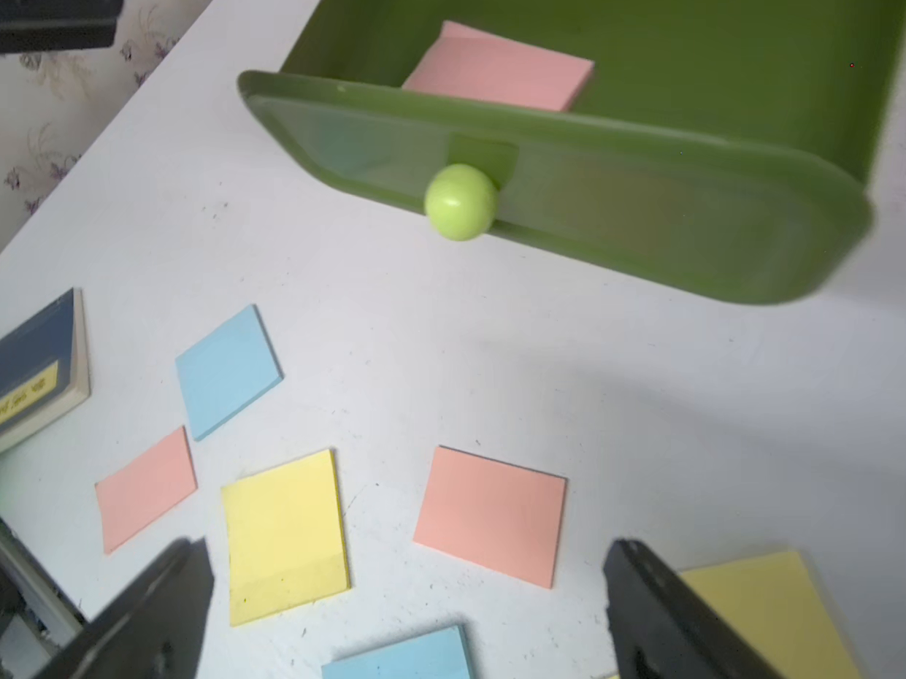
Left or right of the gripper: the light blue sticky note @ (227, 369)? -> left
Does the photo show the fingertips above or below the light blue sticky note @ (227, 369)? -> below
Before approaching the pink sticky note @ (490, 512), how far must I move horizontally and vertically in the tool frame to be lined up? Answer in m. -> 0.052 to the right, then 0.141 down
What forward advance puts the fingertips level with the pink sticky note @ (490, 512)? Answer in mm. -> 132
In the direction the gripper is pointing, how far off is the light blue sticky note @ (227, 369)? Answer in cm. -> 25.3
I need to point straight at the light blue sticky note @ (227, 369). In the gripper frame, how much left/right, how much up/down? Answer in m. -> 0.134 to the left, then 0.138 down
